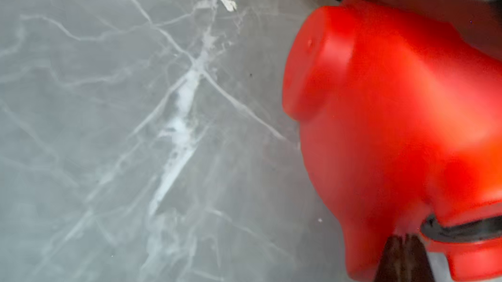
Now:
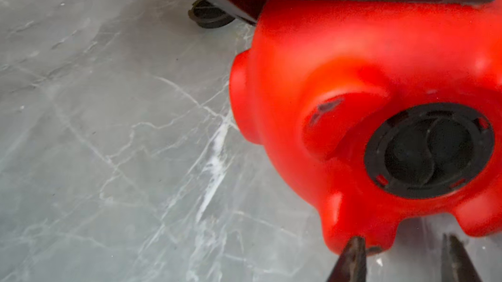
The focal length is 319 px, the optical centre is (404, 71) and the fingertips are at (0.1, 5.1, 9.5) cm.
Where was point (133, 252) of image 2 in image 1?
[33, 252]
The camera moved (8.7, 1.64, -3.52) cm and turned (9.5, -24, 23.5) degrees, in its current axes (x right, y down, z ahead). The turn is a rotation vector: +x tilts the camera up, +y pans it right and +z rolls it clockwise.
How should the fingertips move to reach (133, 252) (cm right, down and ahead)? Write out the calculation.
In image 1: (33, 252)
Lens distortion: small
Without the rotation = (33, 252) rotated by (-9.5, 24, -23.5) degrees = (312, 360)
Shift in x = 312 − 133 = 179 px
Pixels from centre = 312 − 404 = -92 px
Depth = (focal length × move right − pixels from centre × move ahead) / shift = (319 × 8.7 − (-92) × (-3.52)) / 179 = (2775.3 − 323.84) / 179 = 2451.46 / 179 = 13.7 cm
Right of the camera ≈ -11.6 cm
Down from the camera ≈ 7.3 cm
Offset = (right, down, depth) − fingertips = (-11.6, 7.3, 13.7) − (0.1, 5.1, 9.5) = (-11.7, 2.2, 4.2) cm
Is that point where the fingertips would close? no
